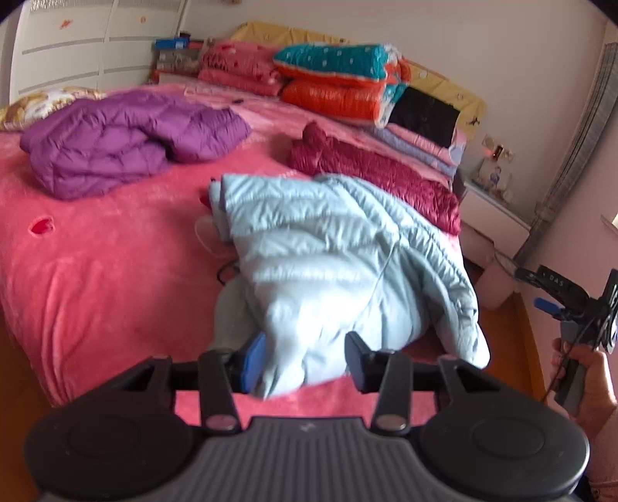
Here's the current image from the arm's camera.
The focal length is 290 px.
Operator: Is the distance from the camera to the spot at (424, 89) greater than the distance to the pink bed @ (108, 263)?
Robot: Yes
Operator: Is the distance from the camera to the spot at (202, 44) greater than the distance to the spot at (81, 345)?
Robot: Yes
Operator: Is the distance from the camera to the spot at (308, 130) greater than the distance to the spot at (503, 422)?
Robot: Yes
